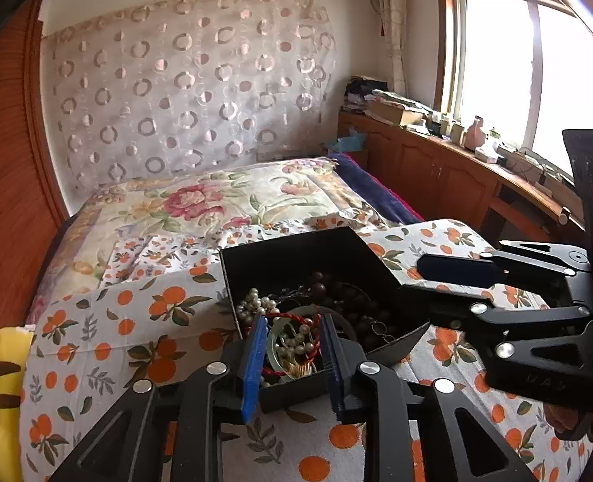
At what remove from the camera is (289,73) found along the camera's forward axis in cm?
166.0

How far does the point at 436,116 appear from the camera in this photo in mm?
1453

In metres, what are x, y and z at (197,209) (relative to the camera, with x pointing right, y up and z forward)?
(-0.388, 0.126, 0.919)

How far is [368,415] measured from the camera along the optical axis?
61 mm

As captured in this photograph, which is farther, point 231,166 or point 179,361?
point 231,166

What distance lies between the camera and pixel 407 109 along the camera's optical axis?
1.390 meters

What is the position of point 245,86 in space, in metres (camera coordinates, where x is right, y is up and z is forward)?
(-0.385, 1.203, 1.626)

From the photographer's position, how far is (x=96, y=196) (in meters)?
0.956

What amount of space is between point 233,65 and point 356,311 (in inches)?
77.16

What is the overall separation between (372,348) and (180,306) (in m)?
0.184

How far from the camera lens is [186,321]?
0.690 feet

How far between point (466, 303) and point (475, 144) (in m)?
1.585

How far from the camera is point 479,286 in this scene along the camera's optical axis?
12.1 centimetres

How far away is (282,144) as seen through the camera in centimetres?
199.8

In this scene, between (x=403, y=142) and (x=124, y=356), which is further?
(x=403, y=142)

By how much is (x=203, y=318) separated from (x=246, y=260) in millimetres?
70

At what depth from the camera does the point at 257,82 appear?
1638 millimetres

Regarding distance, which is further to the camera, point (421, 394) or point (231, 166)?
point (231, 166)

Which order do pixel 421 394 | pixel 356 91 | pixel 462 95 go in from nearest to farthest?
1. pixel 421 394
2. pixel 462 95
3. pixel 356 91

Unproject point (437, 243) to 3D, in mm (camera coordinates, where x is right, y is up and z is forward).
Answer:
(208, -1, 325)

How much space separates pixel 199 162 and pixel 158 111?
560 mm

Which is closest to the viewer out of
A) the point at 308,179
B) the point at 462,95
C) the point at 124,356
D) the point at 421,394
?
the point at 421,394

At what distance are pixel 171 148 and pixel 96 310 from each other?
1.827 meters
